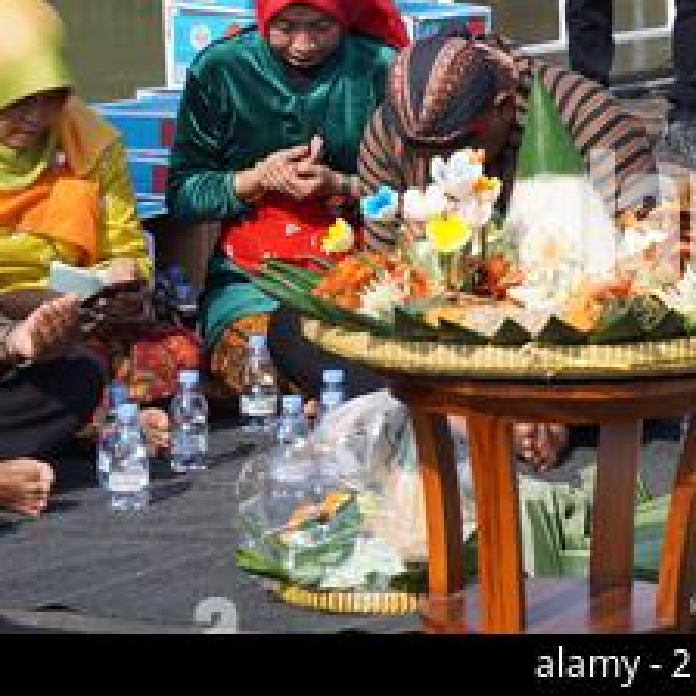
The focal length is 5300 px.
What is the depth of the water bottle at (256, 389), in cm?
1108.5
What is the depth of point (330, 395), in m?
10.52
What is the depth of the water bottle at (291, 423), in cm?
1036.1
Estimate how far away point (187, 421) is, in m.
10.67
